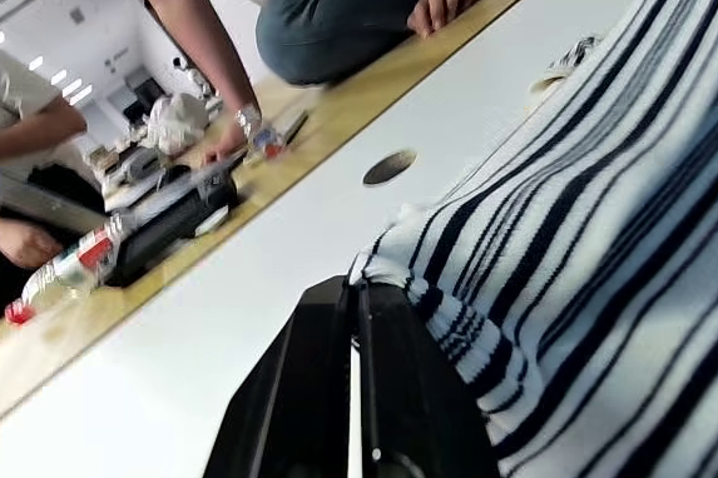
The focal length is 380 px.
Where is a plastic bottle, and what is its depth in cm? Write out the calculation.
Pixel: (78, 270)
Opposite edges: (9, 321), (130, 233)
Size in pixels = sqrt((130 - 9)^2 + (321 - 233)^2) = 150 px
Actual size ≈ 22.1 cm
Depth = focal length * actual size / size in pixels = 380 * 22.1 / 150 = 56.0 cm
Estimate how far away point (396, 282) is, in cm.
9.9
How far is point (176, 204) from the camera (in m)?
0.510
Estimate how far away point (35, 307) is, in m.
0.540
